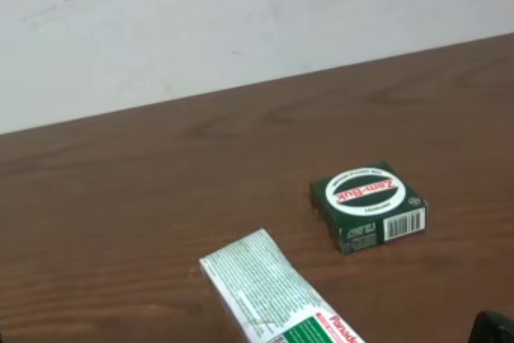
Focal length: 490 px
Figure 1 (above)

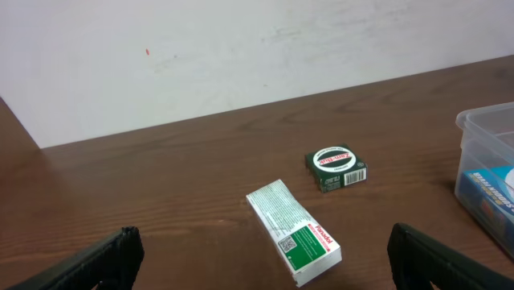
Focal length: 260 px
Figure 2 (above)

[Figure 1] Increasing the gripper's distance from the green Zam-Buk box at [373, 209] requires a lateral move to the left.
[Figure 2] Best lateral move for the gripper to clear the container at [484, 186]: left.
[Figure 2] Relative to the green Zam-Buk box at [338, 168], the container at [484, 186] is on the right in the image.
